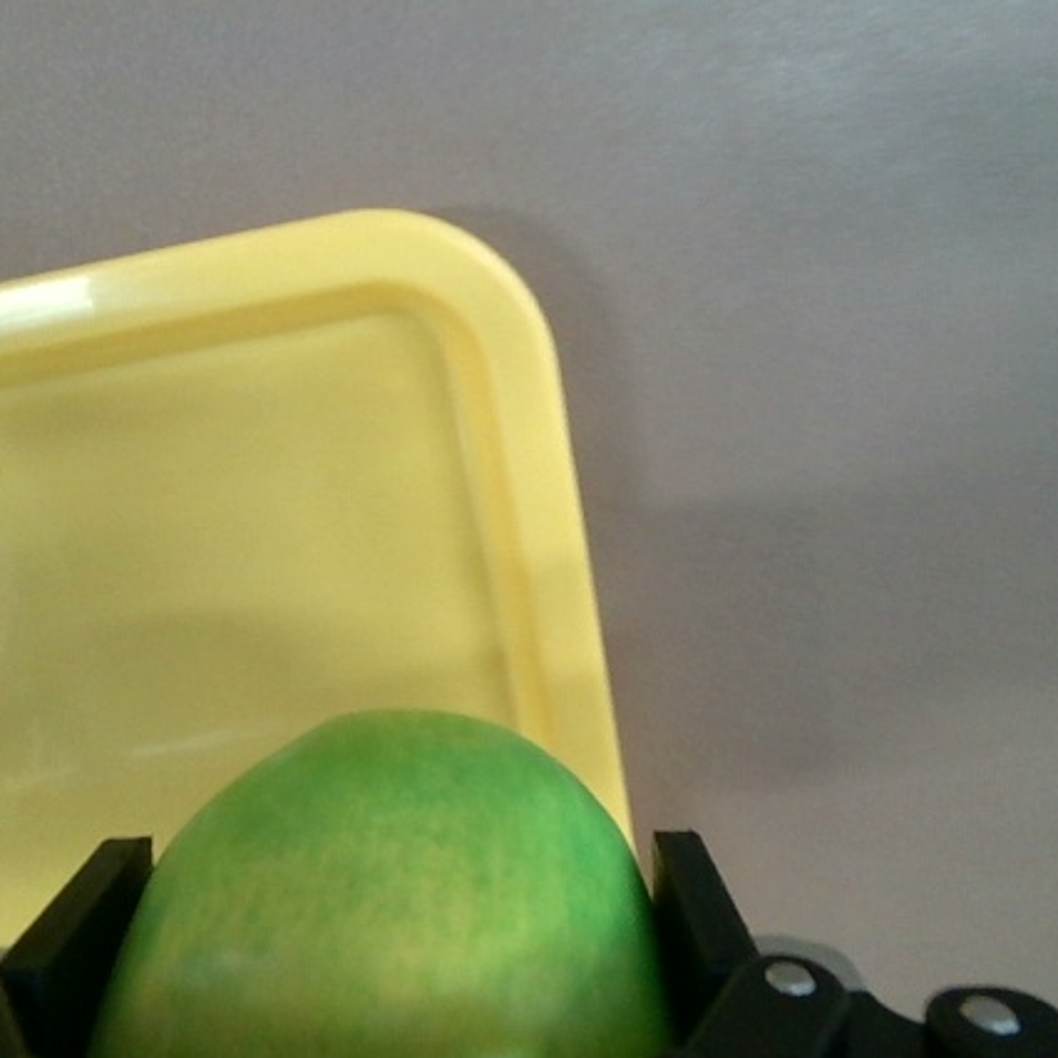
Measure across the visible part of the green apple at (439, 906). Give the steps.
Physical size ~ 6.4 cm
Edges: (140, 906), (649, 906)
Apparent size = 649 - 140 = 509 px
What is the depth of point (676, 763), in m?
0.26
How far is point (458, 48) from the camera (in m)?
0.21
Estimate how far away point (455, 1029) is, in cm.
9.7
